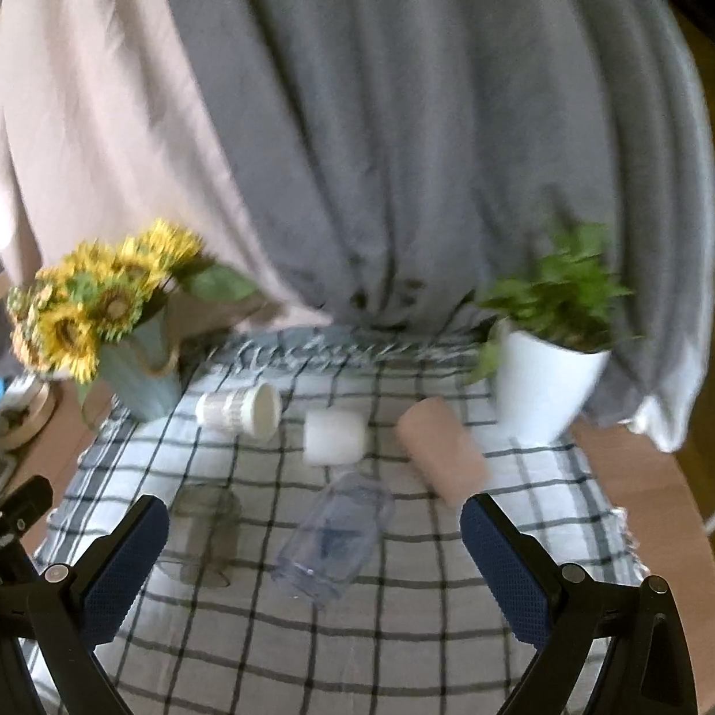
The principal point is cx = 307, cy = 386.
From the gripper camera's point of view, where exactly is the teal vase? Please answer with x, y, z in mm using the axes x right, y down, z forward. -229, -31, 447
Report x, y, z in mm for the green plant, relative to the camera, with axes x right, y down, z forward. 281, -97, 323
